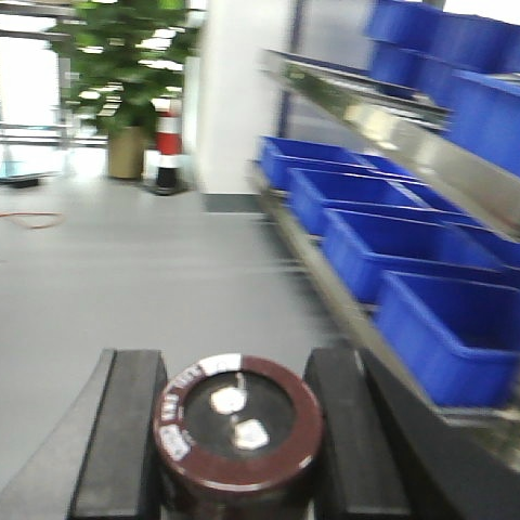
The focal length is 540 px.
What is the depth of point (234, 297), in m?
2.218
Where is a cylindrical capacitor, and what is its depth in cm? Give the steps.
Pixel: (238, 419)
Endpoints: (155, 437), (321, 437)
Span in pixels = 321 - 155 = 166 px
Real span ≈ 3.0 cm
Distance from the camera = focal length * real span / span in pixels = 540 * 3.0 / 166 = 9.8 cm
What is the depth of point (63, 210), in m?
2.967
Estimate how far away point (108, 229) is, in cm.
276.7
